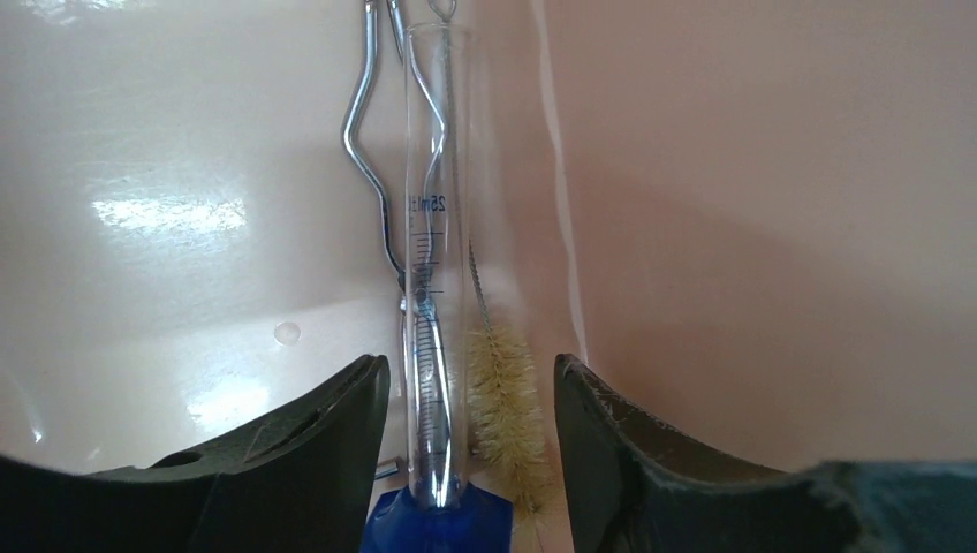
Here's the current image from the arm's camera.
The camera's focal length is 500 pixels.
Rotate this image 180 degrees: would the graduated cylinder seen at (430, 289) then appear higher than the metal scissor-tongs seen at (350, 139)?
=> Yes.
Rotate this image 180 degrees: would the metal scissor-tongs seen at (350, 139) then appear lower than the graduated cylinder seen at (430, 289)?
=> Yes.
